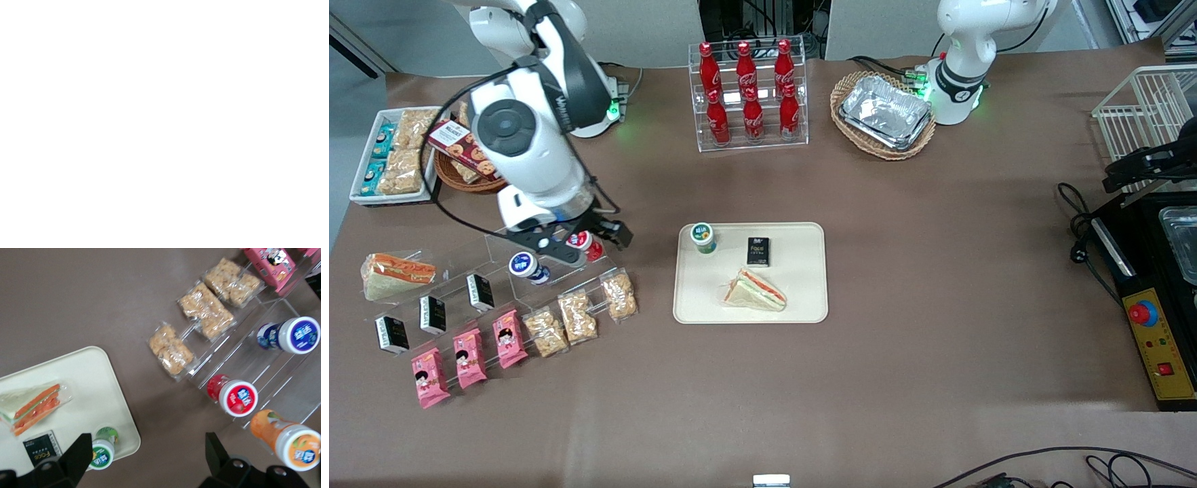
Q1. Determine if the red-lidded bottle near <232, 395> is positioned left of the end effector. Answer in JSON.
A1. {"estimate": false}

Q2. How far must the jaws travel forward to reach the level of the red-lidded bottle near <232, 395>? Measure in centimetres. Answer in JSON.
A2. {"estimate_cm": 12.8}

